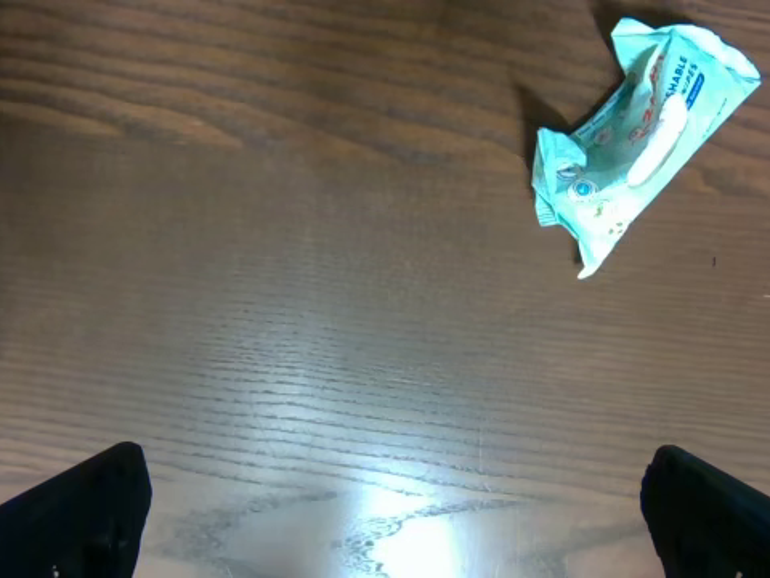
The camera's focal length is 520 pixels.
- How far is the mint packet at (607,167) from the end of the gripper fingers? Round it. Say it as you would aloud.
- Nineteen centimetres
